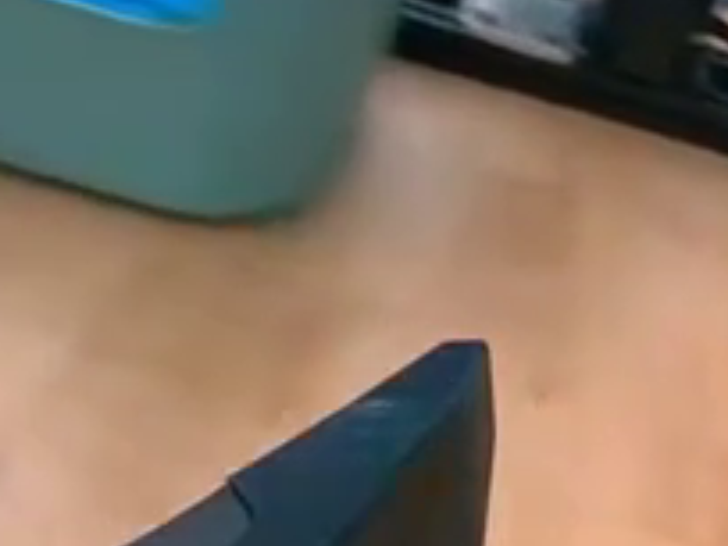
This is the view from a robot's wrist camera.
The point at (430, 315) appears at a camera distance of 380 millimetres.
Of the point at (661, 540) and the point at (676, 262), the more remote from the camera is the point at (676, 262).
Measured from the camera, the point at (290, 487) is 79 millimetres away.
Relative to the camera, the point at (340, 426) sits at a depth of 89 millimetres.
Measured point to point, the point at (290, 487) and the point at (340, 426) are 10 millimetres apart.
